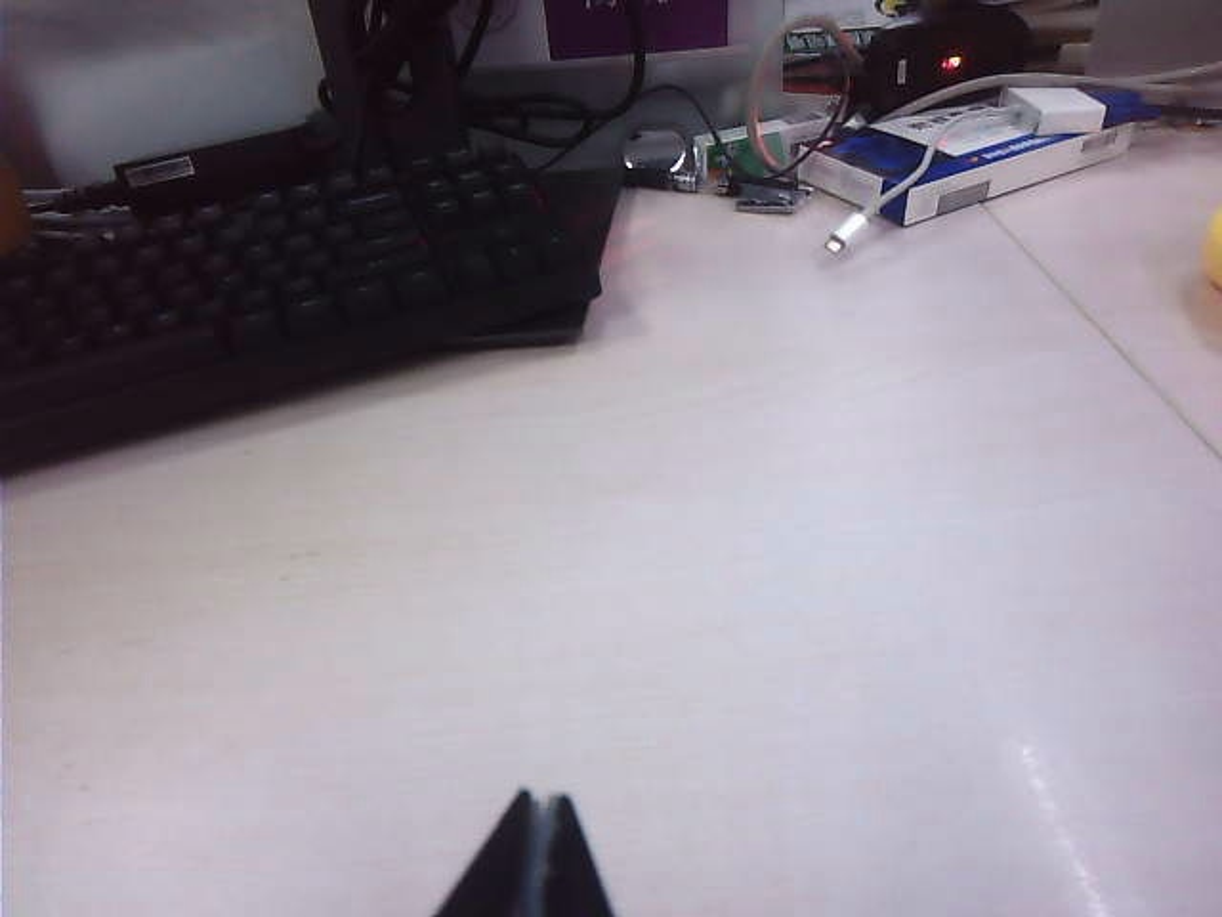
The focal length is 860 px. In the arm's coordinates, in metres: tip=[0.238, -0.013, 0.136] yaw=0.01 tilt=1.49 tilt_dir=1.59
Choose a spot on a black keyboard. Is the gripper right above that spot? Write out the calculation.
Black keyboard: pixel (289, 258)
Where the gripper would land: below the image
Gap right in the image ≈ -0.158 m
Gap up in the image ≈ 0.332 m
Image right, in the arm's axes = (cos(yaw), sin(yaw)) = (cos(0.01), sin(0.01)) = (1.000, 0.010)
Image up, in the arm's axes = (-sin(yaw), cos(yaw)) = (-0.010, 1.000)
Move = gap right × image right + gap up × image up = -0.158 × (1.000, 0.010) + 0.332 × (-0.010, 1.000) = (-0.161, 0.330) m
Goal = tip + move = (0.238, -0.013) + (-0.161, 0.330) = (0.077, 0.317) m
Length of the move = √((-0.161)² + 0.330²) = 0.367 m
Lined up (within 0.02 m)? 0.367 ≥ 0.02, so no
